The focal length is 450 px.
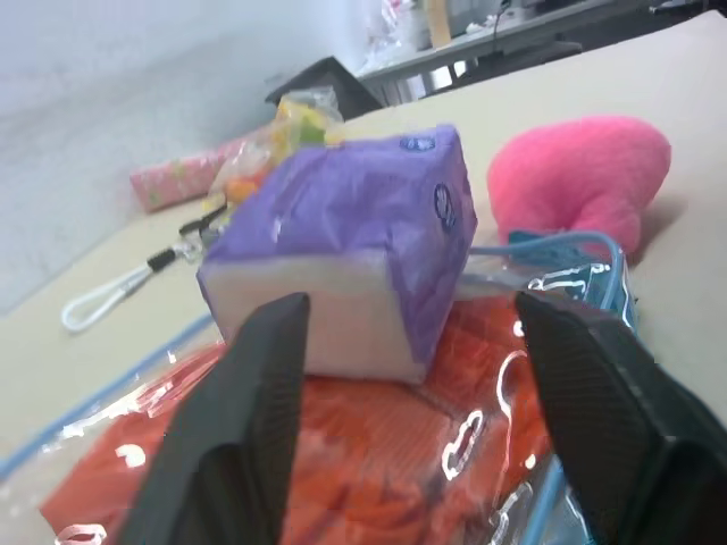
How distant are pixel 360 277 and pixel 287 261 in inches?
1.12

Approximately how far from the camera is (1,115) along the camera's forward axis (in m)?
0.582

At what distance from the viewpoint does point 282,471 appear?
0.075 m

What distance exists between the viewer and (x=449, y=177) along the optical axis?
7.64 inches

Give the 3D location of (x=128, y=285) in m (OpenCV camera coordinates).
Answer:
(-0.245, 0.011, 0.465)

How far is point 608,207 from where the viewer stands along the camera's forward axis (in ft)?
0.750

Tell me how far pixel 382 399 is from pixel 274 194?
0.310ft

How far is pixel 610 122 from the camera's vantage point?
238 mm

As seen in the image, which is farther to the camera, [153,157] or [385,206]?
[153,157]

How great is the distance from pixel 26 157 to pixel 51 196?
0.059 metres

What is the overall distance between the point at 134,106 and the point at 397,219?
0.740m

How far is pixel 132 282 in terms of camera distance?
0.471m

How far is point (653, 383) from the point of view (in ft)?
0.211

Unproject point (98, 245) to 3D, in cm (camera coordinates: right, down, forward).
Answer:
(-40.9, -4.5, 68.6)

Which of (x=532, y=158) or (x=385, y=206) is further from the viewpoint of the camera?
(x=532, y=158)

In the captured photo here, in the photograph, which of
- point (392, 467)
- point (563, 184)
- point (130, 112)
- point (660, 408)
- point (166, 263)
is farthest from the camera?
point (130, 112)

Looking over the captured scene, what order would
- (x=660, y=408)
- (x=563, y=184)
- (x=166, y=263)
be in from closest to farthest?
(x=660, y=408), (x=563, y=184), (x=166, y=263)

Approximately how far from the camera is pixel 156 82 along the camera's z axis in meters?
0.767

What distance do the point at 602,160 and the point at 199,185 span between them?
0.659m

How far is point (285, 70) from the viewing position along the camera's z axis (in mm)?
1016

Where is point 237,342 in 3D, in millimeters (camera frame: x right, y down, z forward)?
(-21, 12, 77)

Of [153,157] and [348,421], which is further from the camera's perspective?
[153,157]

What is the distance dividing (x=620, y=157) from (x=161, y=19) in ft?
2.736
